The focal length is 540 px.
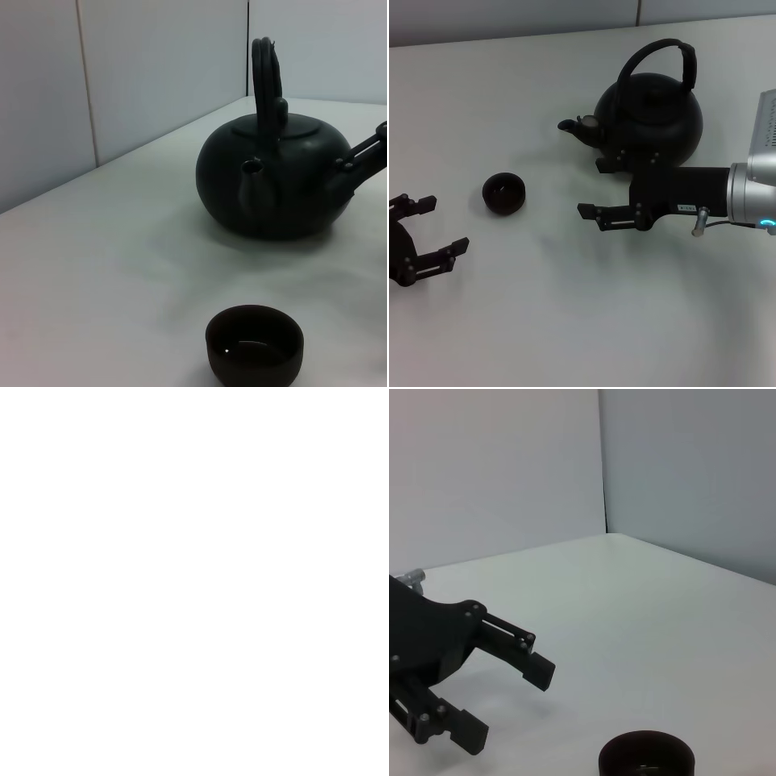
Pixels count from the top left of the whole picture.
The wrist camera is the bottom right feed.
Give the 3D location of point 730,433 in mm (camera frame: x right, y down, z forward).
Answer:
(169, -170, 624)

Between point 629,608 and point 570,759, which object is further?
point 629,608

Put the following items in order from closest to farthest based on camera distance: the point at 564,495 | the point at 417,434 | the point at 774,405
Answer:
the point at 774,405, the point at 417,434, the point at 564,495

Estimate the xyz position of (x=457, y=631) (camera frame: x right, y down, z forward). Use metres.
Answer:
(-0.073, 0.029, 0.319)

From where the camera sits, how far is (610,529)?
89.0 centimetres

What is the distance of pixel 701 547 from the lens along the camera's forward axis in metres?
0.713

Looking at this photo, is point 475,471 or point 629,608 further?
point 475,471

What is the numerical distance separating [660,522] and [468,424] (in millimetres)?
295

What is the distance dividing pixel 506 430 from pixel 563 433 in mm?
88

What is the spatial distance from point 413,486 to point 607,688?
44.8cm

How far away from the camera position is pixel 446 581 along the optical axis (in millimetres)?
711

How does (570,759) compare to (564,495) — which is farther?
(564,495)

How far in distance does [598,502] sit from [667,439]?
18.4cm

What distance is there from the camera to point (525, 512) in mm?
813

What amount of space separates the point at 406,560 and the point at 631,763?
0.534 meters

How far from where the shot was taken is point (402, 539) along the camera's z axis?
74.5 cm

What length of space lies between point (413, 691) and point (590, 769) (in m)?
0.117

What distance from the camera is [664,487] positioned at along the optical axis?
0.747 meters

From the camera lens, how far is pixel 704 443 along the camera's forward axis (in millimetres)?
662

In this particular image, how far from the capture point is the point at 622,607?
0.579 meters

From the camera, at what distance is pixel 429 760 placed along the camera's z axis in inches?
13.82

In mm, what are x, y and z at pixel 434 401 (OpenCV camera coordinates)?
(-191, -234, 710)

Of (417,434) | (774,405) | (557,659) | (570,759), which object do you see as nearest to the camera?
(570,759)
